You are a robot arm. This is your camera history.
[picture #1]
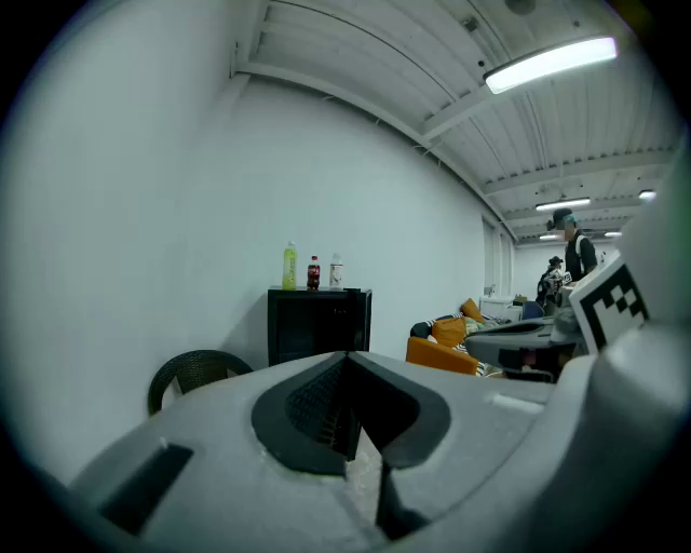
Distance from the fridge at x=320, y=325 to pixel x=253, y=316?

0.417 metres.

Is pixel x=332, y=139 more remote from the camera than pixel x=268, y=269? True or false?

True.

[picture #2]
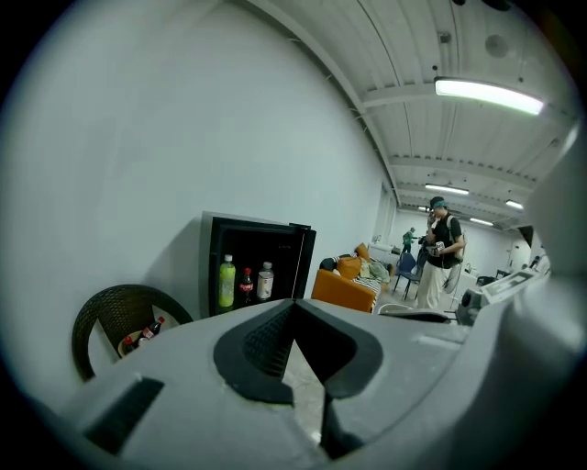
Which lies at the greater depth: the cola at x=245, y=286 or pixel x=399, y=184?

Pixel x=399, y=184.

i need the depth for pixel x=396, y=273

2.508 metres.

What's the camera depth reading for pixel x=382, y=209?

3.582 metres.

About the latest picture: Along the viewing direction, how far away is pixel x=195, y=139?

0.547 metres.

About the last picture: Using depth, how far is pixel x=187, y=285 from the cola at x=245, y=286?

0.427 metres.

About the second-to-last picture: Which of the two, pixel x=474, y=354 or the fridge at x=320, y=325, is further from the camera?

The fridge at x=320, y=325.

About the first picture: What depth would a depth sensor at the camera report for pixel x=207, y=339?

0.761 metres.

